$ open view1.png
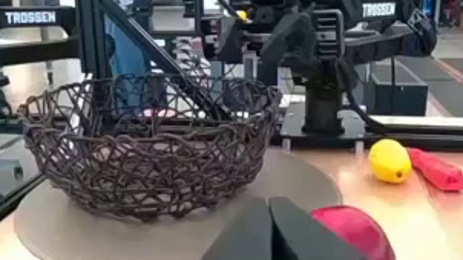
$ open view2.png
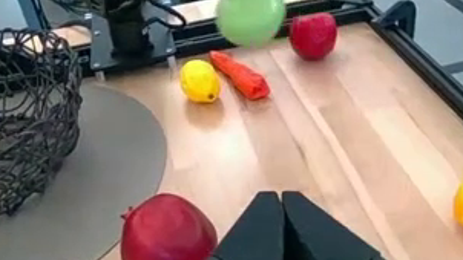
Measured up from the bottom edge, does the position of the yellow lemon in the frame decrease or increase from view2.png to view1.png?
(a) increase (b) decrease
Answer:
(b)
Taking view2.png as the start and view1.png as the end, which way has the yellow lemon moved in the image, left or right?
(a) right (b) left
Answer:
(a)
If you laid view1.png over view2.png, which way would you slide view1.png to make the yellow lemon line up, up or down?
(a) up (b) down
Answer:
(a)
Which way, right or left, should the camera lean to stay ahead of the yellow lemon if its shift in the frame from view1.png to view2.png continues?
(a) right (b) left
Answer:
(b)
